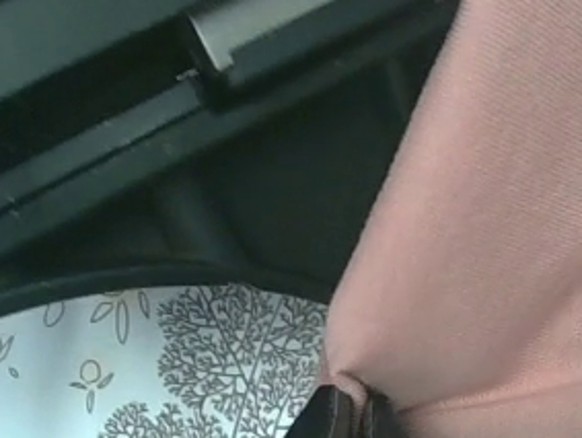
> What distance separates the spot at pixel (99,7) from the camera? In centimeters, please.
It's roughly 10.9 cm from the lens.
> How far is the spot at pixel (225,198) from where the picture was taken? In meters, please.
Roughly 0.129 m from the viewpoint.
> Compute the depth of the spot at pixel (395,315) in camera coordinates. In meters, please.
I'd estimate 0.135 m.
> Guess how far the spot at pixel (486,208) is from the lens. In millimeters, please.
Around 136 mm.
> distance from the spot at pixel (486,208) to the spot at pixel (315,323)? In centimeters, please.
~6.3 cm
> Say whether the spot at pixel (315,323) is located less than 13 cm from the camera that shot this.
No.
